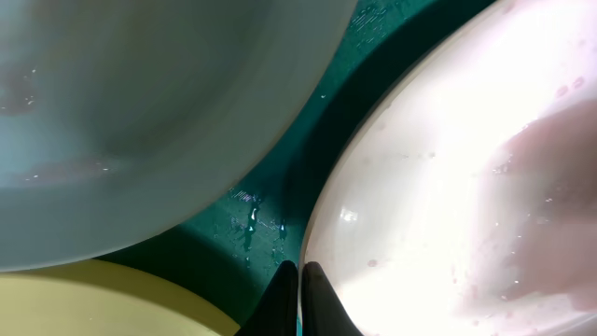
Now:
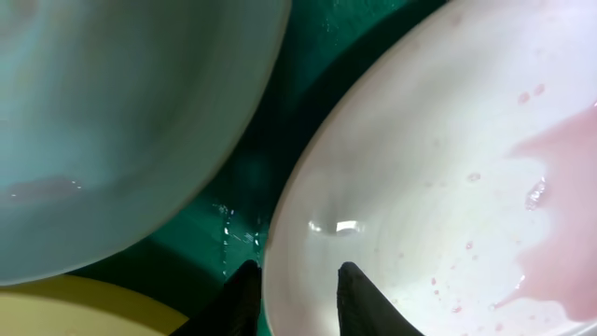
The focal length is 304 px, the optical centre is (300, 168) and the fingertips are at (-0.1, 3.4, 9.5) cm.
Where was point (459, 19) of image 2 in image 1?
[511, 7]
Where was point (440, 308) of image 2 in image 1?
[458, 295]
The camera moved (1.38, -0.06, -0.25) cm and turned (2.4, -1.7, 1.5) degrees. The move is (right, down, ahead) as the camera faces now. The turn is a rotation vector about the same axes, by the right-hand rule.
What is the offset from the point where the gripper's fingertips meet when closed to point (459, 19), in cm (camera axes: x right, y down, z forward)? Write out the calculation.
In image 1: (511, 7)
Lens distortion: small
Corrected for the turn = (511, 7) rotated by (-2.4, 1.7, -1.5) degrees = (516, 14)
Shift in x = 516 - 459 = 57 px
Pixels from centre = 516 - 300 = 216 px
Depth = (focal length * move right - pixels from centre * move ahead) / shift = (304 * 1.38 - 216 * (-0.25)) / 57 = (419.52 - (-54)) / 57 = 473.52 / 57 = 8.3 cm
Right of the camera = (x - centre x) * depth / focal length = (459 - 300) * 8.3 / 304 = 4.3 cm
Down from the camera = (y - centre y) * depth / focal length = (19 - 168) * 8.3 / 304 = -4.1 cm
Offset = (right, down, depth) - fingertips = (4.3, -4.1, 8.3) - (-0.1, 3.4, 9.5) = (4.4, -7.5, -1.2) cm
Between the fingers? no
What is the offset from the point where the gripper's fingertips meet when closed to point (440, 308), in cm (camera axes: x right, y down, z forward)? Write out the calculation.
In image 1: (458, 295)
Lens distortion: small
Corrected for the turn = (458, 295) rotated by (-2.4, 1.7, -1.5) degrees = (476, 308)
Shift in x = 476 - 440 = 36 px
Pixels from centre = 476 - 300 = 176 px
Depth = (focal length * move right - pixels from centre * move ahead) / shift = (304 * 1.38 - 176 * (-0.25)) / 36 = (419.52 - (-44)) / 36 = 463.52 / 36 = 12.9 cm
Right of the camera = (x - centre x) * depth / focal length = (440 - 300) * 12.9 / 304 = 5.9 cm
Down from the camera = (y - centre y) * depth / focal length = (308 - 168) * 12.9 / 304 = 5.9 cm
Offset = (right, down, depth) - fingertips = (5.9, 5.9, 12.9) - (-0.1, 3.4, 9.5) = (6.0, 2.5, 3.4) cm
Between the fingers? no
